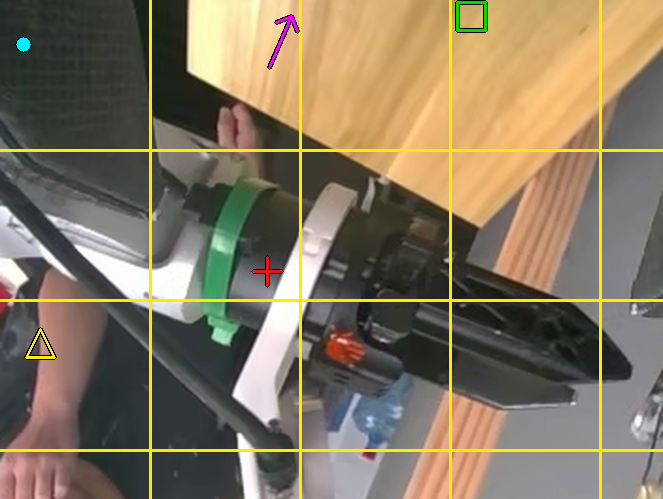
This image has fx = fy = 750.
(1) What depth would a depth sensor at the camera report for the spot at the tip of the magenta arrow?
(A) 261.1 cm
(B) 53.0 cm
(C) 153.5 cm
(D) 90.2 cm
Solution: B
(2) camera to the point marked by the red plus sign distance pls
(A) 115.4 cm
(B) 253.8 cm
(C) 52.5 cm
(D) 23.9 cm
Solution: D
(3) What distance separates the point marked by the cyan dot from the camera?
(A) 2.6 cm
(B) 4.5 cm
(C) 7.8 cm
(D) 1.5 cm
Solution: C
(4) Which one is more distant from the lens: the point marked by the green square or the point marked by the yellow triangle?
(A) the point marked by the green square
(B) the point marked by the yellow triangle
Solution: B
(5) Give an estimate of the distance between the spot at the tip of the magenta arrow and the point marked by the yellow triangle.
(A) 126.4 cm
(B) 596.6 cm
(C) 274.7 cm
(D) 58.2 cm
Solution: D
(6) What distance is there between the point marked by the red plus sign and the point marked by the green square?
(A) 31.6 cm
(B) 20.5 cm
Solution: A
